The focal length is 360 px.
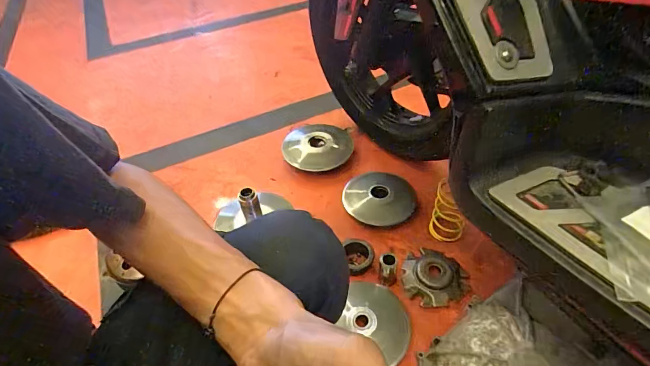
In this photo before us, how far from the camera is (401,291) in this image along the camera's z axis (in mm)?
643

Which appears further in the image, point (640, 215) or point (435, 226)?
point (435, 226)

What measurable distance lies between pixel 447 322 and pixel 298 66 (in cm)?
106.1

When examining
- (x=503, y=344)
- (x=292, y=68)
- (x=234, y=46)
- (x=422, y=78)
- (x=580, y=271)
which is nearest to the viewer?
(x=580, y=271)

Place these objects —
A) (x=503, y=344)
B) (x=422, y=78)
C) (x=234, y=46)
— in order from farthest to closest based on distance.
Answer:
1. (x=234, y=46)
2. (x=422, y=78)
3. (x=503, y=344)

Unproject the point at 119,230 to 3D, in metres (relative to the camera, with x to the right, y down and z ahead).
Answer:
(-0.169, 0.039, 0.293)

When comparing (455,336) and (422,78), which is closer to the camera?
(455,336)

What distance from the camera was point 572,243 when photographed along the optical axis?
0.30 m

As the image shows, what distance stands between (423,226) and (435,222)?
0.03 m

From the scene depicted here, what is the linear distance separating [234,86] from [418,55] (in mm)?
974

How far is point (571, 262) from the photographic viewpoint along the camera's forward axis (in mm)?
290

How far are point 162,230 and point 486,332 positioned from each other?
470 mm

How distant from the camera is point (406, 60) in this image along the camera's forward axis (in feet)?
2.54

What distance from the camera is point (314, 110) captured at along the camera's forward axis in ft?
3.44

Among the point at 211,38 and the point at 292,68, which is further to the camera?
the point at 211,38

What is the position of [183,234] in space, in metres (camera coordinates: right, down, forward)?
(-0.108, 0.040, 0.272)

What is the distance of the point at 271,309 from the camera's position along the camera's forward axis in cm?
22.0

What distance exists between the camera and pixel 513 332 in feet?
1.65

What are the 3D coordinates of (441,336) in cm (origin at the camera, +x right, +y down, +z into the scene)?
(18.9, 24.9, 57.9)

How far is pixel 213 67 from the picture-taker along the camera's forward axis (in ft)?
5.25

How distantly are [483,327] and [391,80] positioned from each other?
572 millimetres

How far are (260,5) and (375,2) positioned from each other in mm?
1888

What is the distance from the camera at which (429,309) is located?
2.033 ft
